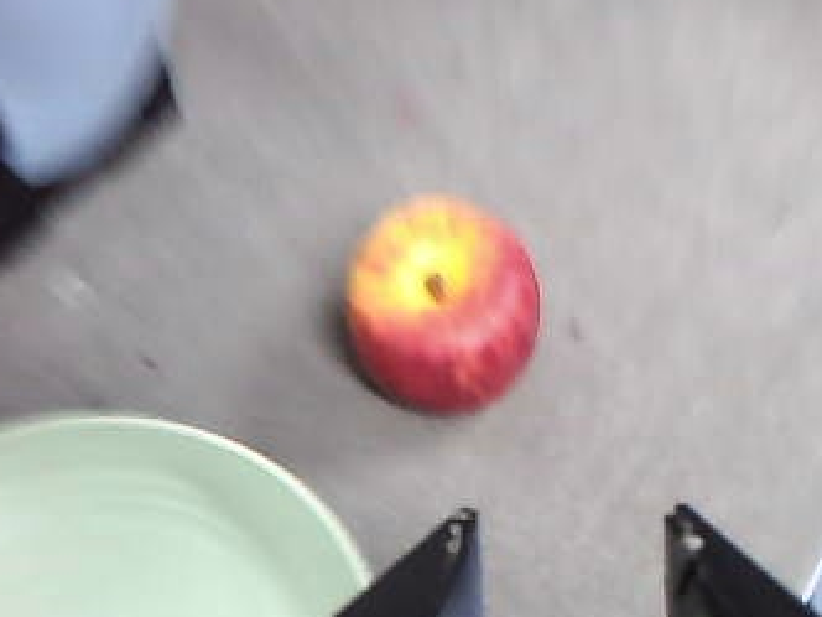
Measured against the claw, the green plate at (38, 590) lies left.
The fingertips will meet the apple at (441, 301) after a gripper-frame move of 4.5 cm left, 5.6 cm down and 24.5 cm forward.
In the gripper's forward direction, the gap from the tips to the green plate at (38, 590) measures 20.2 cm.
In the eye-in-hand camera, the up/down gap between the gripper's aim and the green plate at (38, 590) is 14.2 cm down.
